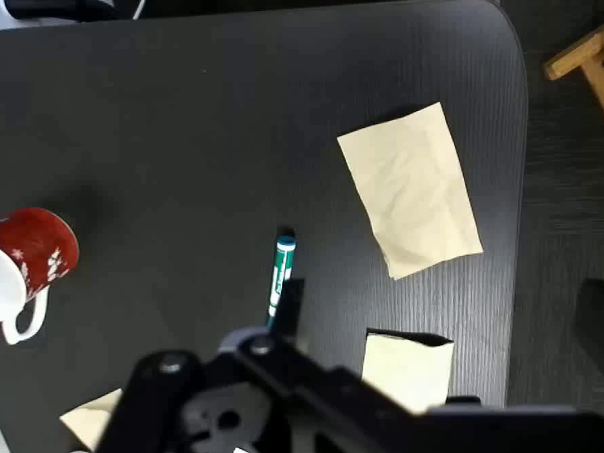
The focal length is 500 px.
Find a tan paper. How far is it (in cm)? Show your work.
Position in the image: (400, 153)
Opposite edges: (388, 121), (437, 262)
Span in pixels = √((437 − 388)² + (262 − 121)²) = 149 px
Actual span ≈ 16.4 cm
Depth = focal length × actual span / span in pixels = 500 × 16.4 / 149 = 55.0 cm
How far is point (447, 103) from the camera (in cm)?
48.6
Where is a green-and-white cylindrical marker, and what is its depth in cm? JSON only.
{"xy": [286, 243], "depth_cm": 54.9}
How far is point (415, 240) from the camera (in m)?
0.547
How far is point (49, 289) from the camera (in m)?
0.601
